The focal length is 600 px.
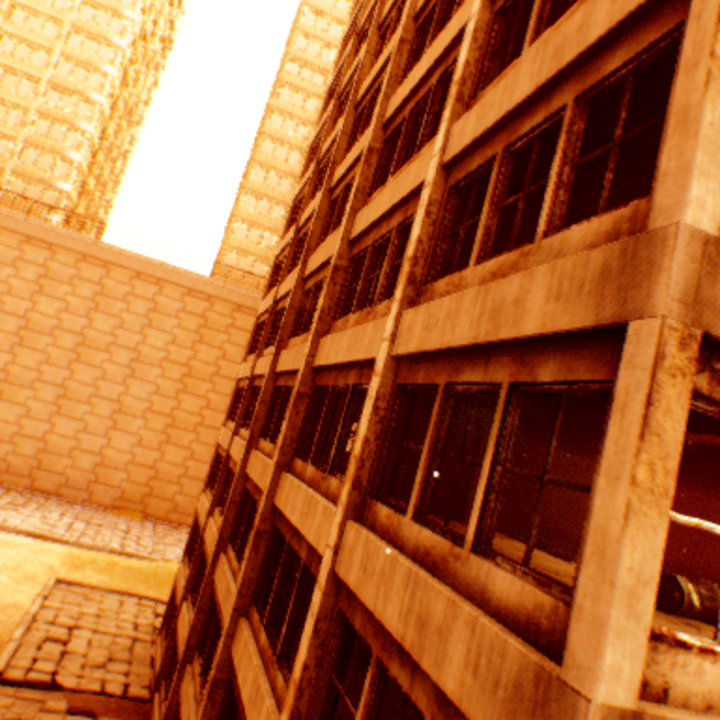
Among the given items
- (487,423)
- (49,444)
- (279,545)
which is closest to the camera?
(279,545)

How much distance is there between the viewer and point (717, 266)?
404 cm

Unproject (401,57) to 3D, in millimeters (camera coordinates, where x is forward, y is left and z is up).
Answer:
(14306, -999, 7475)

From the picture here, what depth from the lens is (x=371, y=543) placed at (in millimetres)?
7248

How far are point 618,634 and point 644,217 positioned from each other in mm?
2886

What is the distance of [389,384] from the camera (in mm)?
8538

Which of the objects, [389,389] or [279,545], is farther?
[279,545]

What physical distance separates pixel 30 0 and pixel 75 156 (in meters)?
14.9

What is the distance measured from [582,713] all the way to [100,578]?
33.2 m

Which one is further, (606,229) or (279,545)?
(279,545)

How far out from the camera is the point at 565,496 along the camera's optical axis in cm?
2096

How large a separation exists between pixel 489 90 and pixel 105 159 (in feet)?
211

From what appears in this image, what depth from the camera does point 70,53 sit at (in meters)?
52.8

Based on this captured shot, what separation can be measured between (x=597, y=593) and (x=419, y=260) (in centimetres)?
580

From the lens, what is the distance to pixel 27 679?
20368 mm

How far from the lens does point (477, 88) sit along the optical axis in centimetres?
897

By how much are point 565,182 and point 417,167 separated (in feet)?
15.2

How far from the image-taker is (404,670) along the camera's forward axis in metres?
5.93

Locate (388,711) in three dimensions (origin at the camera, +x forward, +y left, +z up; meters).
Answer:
(10.27, -0.45, -5.77)

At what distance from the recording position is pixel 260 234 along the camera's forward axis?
57777 millimetres

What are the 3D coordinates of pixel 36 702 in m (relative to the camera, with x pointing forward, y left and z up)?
(19.46, 10.32, -10.81)

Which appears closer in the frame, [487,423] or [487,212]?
[487,212]

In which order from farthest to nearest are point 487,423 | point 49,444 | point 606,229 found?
point 49,444 > point 487,423 > point 606,229
